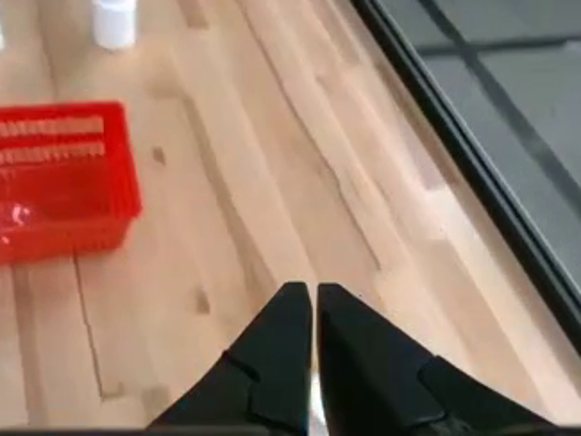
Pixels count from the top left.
**Question:** Report the distance the basket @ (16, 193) lies ahead of the fingertips along the gripper's heading.
**Answer:** 13.1 inches

**Question:** Find the left/right offset of the basket relative to the tips of the gripper.
**Answer:** 8.2 inches left

